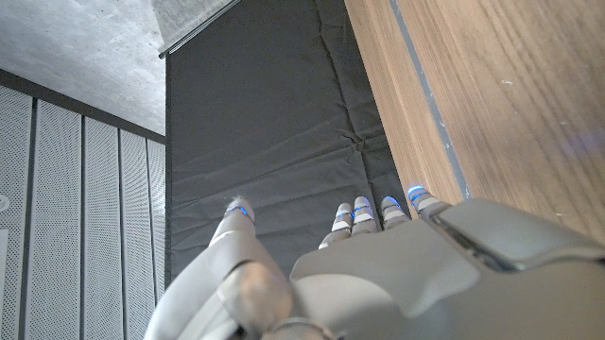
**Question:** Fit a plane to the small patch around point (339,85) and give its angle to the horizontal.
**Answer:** roughly 80°

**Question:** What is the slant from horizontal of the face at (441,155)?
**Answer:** roughly 0°

